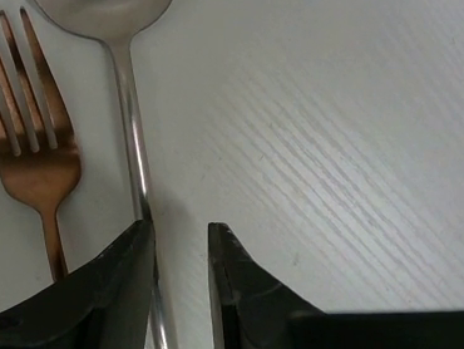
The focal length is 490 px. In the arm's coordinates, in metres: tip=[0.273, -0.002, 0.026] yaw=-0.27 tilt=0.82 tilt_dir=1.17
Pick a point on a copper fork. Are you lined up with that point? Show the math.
Copper fork: at (36, 162)
Where the gripper would land if lowered vertically: (181, 220)
Offset right in the image ≈ -0.046 m
Offset up in the image ≈ 0.020 m
Image right, in the arm's axes = (cos(yaw), sin(yaw)) = (cos(-0.27), sin(-0.27)) = (0.964, -0.267)
Image up, in the arm's axes = (-sin(yaw), cos(yaw)) = (0.267, 0.964)
Move = offset right × image right + offset up × image up = -0.046 × (0.964, -0.267) + 0.020 × (0.267, 0.964) = (-0.039, 0.032) m
Target = tip + move = (0.273, -0.002) + (-0.039, 0.032) = (0.234, 0.030) m
Length of the move = √((-0.039)² + 0.032²) = 0.050 m
Lined up (within 0.02 m)? 0.050 ≥ 0.02, so no
